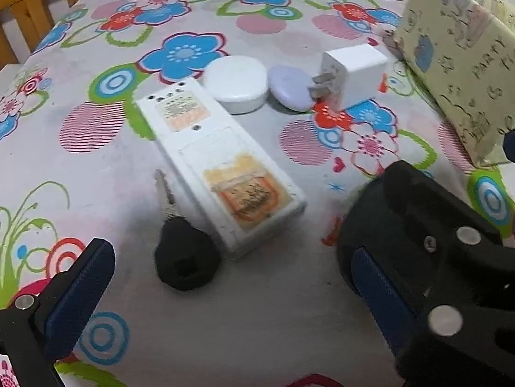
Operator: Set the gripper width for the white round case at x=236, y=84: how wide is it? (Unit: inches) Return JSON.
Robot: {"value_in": 1.7}
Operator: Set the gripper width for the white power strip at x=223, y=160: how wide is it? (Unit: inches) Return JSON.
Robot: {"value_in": 1.7}
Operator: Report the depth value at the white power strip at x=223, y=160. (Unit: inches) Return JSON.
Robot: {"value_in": 5.7}
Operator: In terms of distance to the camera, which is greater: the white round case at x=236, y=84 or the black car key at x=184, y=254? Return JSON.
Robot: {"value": "white round case"}
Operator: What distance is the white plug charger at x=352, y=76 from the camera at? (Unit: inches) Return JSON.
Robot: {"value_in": 6.7}
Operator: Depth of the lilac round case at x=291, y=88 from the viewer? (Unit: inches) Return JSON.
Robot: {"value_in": 7.3}
